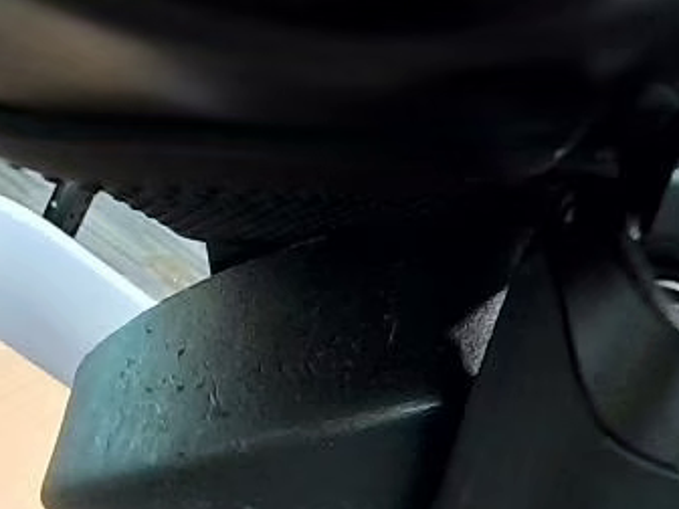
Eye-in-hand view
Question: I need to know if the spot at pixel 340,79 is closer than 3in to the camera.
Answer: Yep

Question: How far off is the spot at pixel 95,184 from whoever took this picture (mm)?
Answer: 70mm

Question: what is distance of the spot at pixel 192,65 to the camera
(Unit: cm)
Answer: 5.5cm

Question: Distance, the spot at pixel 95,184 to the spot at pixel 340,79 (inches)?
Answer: 1.2in

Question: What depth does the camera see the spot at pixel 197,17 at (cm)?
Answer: 5.2cm

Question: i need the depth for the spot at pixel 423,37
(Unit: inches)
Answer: 2.0in

